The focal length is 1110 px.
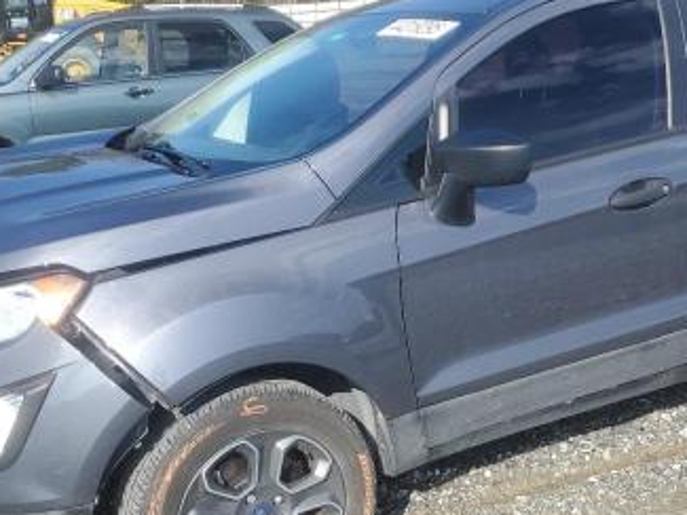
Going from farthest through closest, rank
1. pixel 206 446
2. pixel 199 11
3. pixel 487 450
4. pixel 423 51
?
pixel 199 11 > pixel 487 450 > pixel 423 51 > pixel 206 446

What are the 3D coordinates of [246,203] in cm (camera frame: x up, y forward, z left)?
(15, 319, 27)

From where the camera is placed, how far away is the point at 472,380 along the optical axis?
351 centimetres

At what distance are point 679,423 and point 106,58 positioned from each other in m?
6.16

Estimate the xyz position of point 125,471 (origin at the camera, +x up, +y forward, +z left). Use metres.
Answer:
(-0.60, 3.12, 0.61)

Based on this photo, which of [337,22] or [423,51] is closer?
[423,51]

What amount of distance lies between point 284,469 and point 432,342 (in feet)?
1.94

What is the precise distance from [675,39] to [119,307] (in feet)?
7.30

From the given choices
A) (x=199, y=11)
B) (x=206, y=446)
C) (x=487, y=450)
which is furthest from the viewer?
(x=199, y=11)

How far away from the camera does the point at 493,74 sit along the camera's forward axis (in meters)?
3.60

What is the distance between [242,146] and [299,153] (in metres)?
0.36

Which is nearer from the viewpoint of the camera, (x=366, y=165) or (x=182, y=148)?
(x=366, y=165)

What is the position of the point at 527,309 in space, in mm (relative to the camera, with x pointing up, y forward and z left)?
(-167, 3565, -593)

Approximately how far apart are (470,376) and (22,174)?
162 centimetres

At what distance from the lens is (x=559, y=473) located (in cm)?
412

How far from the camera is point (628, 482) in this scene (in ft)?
13.2

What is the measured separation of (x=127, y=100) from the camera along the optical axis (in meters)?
9.11

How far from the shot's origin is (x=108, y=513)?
3457mm

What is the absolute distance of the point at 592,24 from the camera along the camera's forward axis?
3819 millimetres

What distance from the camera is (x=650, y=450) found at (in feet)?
14.0

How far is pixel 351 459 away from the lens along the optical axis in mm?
3310

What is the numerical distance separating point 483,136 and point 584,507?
1411 millimetres
